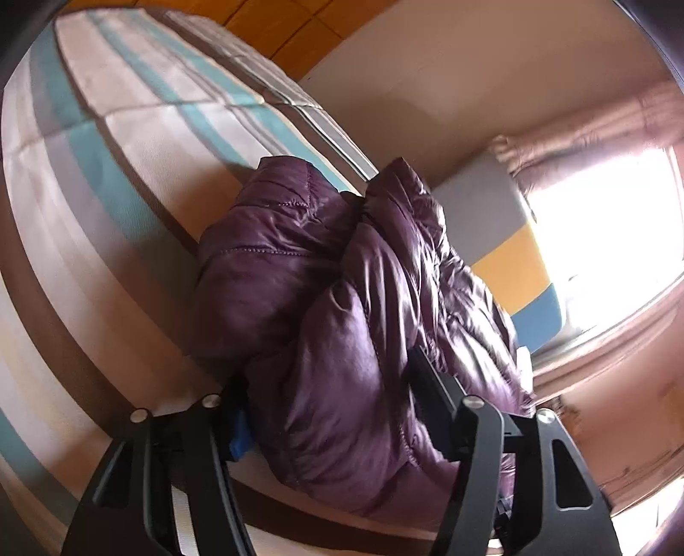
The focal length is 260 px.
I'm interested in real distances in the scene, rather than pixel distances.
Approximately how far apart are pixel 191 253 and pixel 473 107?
4.580ft

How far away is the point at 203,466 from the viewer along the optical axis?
0.157 ft

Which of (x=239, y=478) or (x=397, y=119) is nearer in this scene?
(x=239, y=478)

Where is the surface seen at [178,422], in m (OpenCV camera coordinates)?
(-0.053, 0.044, 0.065)

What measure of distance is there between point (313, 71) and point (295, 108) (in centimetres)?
124.4

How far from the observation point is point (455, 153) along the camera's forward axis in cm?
110.3

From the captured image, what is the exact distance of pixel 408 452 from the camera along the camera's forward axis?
0.092 metres

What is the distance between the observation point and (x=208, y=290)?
0.307 feet

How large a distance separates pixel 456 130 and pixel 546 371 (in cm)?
160.8

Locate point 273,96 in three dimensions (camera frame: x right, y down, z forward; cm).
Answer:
(-9.2, -25.3, 27.5)

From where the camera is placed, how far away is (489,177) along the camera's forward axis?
34.71 inches

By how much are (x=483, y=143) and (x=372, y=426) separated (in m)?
1.385

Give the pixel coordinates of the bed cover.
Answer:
(107, 141)

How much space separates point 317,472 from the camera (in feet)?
0.261

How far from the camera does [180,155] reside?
0.136m

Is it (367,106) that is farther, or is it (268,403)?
(367,106)

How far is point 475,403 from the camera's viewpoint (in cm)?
7.1

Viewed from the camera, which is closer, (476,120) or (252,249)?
(252,249)
